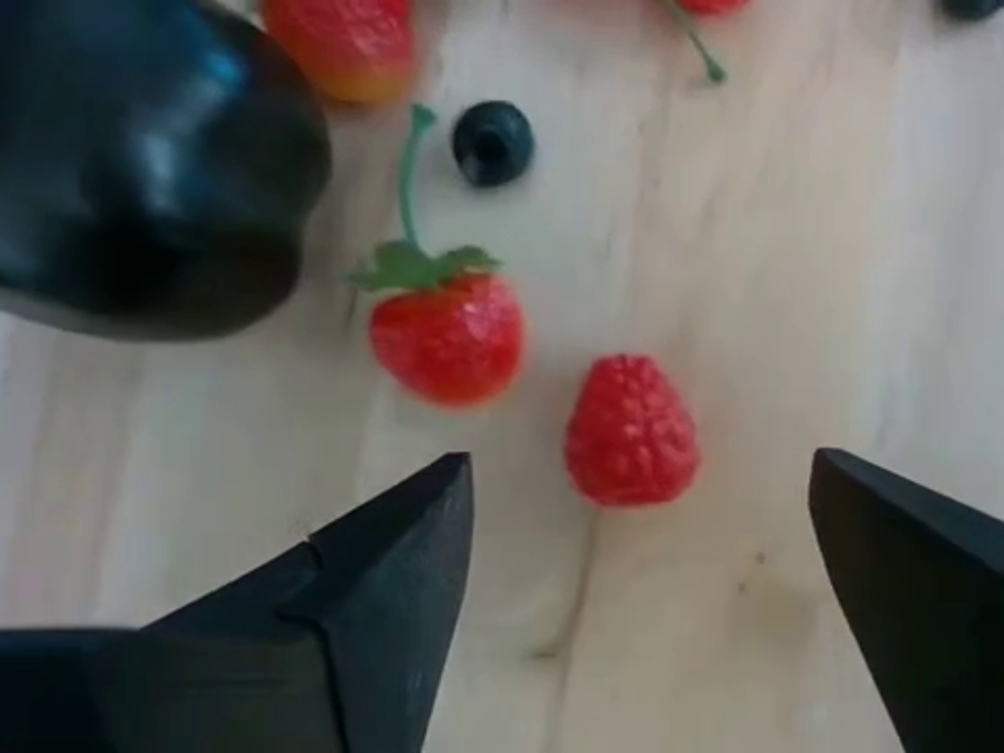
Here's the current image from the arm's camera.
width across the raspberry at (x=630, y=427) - 0.9 in
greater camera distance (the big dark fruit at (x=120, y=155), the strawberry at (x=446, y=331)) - The strawberry
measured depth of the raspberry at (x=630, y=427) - 4.6 in
